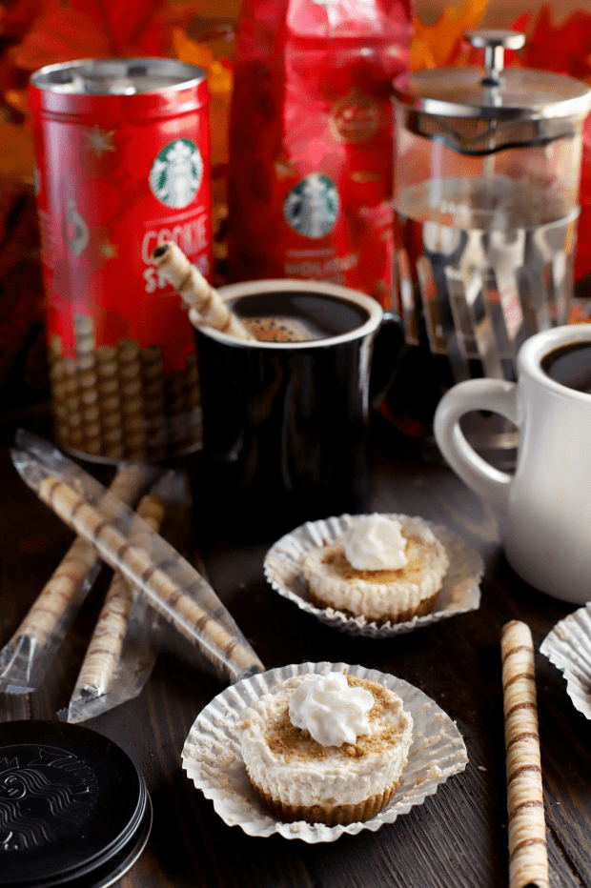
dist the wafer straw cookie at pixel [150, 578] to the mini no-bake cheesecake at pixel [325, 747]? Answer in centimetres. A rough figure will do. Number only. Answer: 12
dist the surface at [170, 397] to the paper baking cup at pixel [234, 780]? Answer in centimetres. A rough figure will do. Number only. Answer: 23
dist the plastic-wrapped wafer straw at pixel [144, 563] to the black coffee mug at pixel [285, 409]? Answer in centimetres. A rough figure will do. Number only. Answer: 9
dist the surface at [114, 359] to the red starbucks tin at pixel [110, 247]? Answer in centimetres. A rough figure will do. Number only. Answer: 5
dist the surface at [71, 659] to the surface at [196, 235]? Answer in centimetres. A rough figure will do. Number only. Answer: 20
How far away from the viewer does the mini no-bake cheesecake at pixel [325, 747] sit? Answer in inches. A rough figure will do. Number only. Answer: 18
